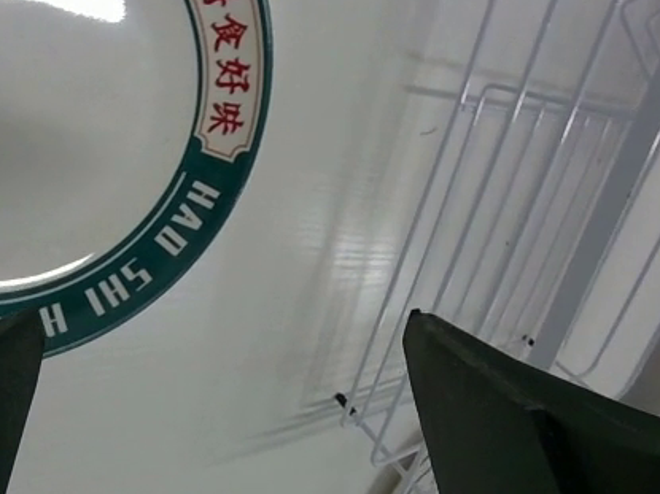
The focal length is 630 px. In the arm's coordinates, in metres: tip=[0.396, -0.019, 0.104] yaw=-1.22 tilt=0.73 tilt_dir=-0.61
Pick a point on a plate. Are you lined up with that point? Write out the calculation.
Plate: pixel (3, 70)
Where the gripper would land if lowered straight down: (69, 203)
Error right in the picture ~ -0.014 m
Error up in the picture ~ 0.048 m
Picture right, in the arm's axes = (cos(yaw), sin(yaw)) = (cos(-1.22), sin(-1.22)) = (0.344, -0.939)
Picture up, in the arm's axes = (-sin(yaw), cos(yaw)) = (0.939, 0.344)
Move = error right * picture right + error up * picture up = -0.014 * (0.344, -0.939) + 0.048 * (0.939, 0.344) = (0.040, 0.030) m
Target = tip + move = (0.396, -0.019) + (0.040, 0.030) = (0.436, 0.011) m
Length of the move = sqrt(0.040**2 + 0.030**2) = 0.050 m
Lined up (within 0.02 m)? 0.050 >= 0.02, so no
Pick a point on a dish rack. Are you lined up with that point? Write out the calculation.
Dish rack: pixel (586, 170)
Where the gripper would land if lowered straight down: (69, 203)
Error right in the picture ~ 0.387 m
Error up in the picture ~ -0.078 m, after correcting for the viewing angle (in raw pixels, the point is above the landing spot)
Picture right, in the arm's axes = (cos(yaw), sin(yaw)) = (cos(-1.22), sin(-1.22)) = (0.344, -0.939)
Picture up, in the arm's axes = (-sin(yaw), cos(yaw)) = (0.939, 0.344)
Move = error right * picture right + error up * picture up = 0.387 * (0.344, -0.939) + (-0.078) * (0.939, 0.344) = (0.060, -0.390) m
Target = tip + move = (0.396, -0.019) + (0.060, -0.390) = (0.456, -0.409) m
Length of the move = sqrt(0.060**2 + (-0.390)**2) = 0.395 m
Lined up (within 0.02 m)? 0.395 >= 0.02, so no
